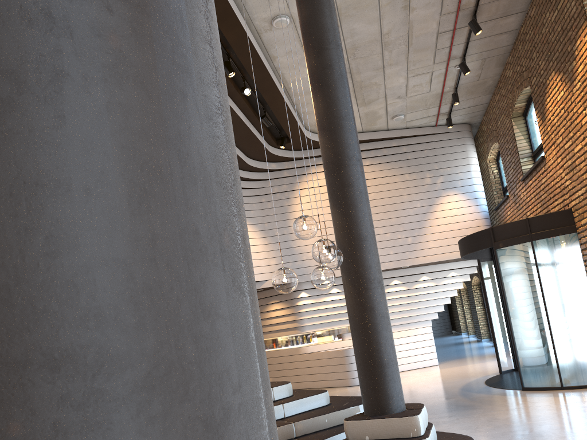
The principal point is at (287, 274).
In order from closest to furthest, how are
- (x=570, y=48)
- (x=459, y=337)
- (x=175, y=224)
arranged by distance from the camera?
1. (x=175, y=224)
2. (x=570, y=48)
3. (x=459, y=337)

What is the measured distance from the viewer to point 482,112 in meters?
12.5

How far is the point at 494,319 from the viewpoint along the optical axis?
1072 cm

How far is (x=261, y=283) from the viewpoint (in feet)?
41.1

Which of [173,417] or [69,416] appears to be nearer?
[69,416]

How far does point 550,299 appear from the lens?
315 inches

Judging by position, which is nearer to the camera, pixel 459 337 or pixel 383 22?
pixel 383 22

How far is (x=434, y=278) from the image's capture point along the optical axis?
13656 mm

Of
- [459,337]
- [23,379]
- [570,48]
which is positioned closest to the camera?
[23,379]

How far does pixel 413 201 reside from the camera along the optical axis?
1278 cm

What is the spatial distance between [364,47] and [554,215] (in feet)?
13.8

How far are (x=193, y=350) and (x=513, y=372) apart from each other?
11.4 metres

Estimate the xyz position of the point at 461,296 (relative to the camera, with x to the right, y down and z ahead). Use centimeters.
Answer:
(815, 103, 2374)

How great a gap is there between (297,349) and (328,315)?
4.28ft

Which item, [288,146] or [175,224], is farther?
[288,146]

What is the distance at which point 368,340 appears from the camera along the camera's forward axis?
449 centimetres

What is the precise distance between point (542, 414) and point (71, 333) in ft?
24.2

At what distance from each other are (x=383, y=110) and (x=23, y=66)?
12.0m

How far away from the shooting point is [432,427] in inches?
176

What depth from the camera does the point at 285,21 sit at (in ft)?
24.6

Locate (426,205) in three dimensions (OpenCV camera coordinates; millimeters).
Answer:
(3530, -1744, 12823)

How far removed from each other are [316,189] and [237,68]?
15.6ft

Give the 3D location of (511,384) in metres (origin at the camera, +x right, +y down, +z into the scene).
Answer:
(4.03, 1.97, 9.11)
